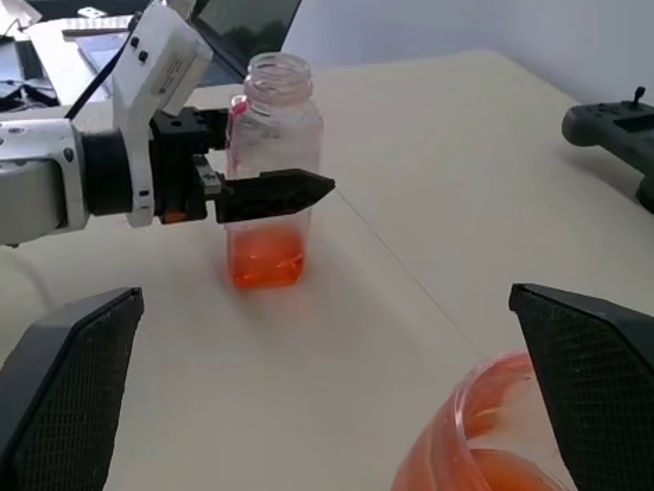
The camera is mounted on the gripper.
Measured from the camera, the surface at 18,168 is 10 inches away.
The estimated depth of the surface at 582,424 from the camera is 3 inches.
In terms of distance to the camera, between the bottle located at 276,162 and the surface at 195,297 the larger belongs to the surface at 195,297.
As the crow flies, the bottle located at 276,162 to the drink located at 268,257 is 3 inches.
Of the surface at 116,421 and the drink located at 268,257, the one farther from the camera is the drink located at 268,257.
The depth of the surface at 57,53 is 39 inches.
The distance between the lens and the surface at 307,296 is 15 inches.
In this image, the depth of the surface at 49,219 is roughly 11 inches.
